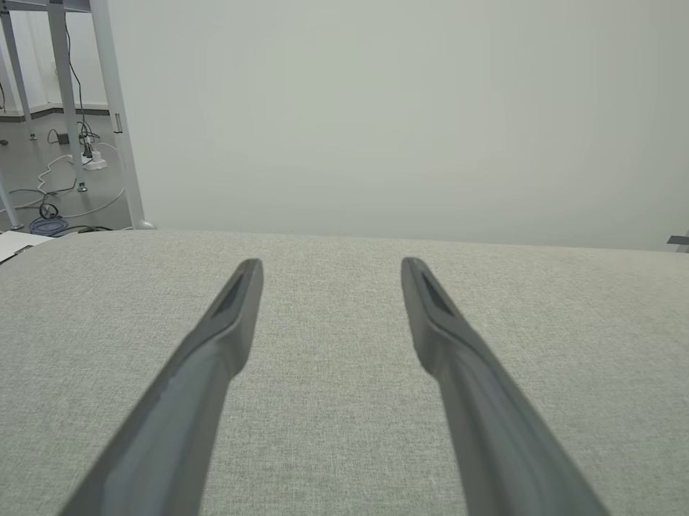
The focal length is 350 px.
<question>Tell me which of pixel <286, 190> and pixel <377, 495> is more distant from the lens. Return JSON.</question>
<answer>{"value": "pixel <286, 190>"}</answer>
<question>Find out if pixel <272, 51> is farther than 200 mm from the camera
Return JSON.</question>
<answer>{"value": true}</answer>
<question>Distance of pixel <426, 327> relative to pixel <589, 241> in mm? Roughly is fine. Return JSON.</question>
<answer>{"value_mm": 872}</answer>
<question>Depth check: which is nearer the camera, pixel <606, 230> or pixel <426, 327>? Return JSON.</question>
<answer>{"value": "pixel <426, 327>"}</answer>
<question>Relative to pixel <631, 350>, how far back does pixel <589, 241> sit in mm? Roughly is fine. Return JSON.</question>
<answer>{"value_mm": 468}</answer>
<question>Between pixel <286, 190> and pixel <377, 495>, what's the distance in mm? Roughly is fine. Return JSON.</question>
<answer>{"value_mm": 560}</answer>
